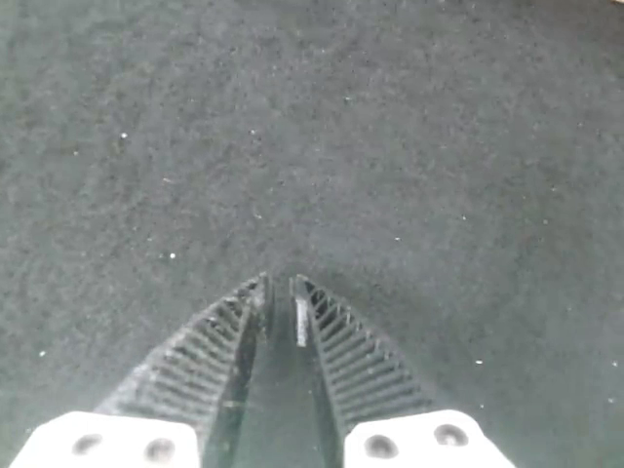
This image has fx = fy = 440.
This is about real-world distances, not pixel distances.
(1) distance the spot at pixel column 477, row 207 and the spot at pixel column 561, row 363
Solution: ~5.9 centimeters
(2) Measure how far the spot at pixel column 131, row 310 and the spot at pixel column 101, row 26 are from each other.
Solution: ~8.7 centimeters
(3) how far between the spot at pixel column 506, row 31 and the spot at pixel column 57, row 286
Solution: ~16.8 centimeters
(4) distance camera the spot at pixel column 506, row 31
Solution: ~15.4 centimeters
